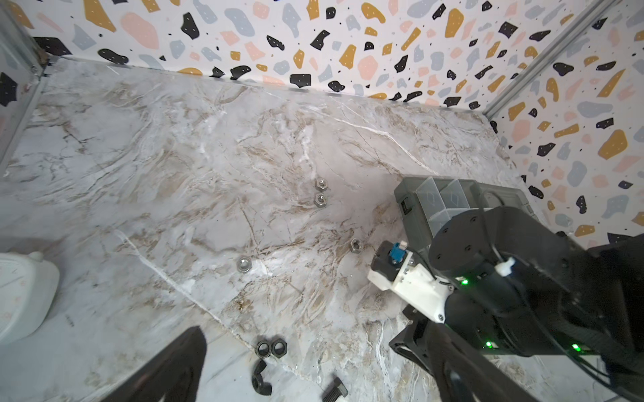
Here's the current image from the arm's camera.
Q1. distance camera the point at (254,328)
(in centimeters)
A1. 32.9 cm.

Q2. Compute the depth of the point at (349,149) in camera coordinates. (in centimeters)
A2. 52.8 cm.

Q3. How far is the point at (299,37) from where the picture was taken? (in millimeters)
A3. 504 mm.

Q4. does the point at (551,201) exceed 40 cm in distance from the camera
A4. Yep.

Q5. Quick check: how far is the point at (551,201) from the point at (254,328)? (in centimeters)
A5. 85.3 cm.

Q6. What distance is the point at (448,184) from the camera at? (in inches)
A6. 20.1 in.

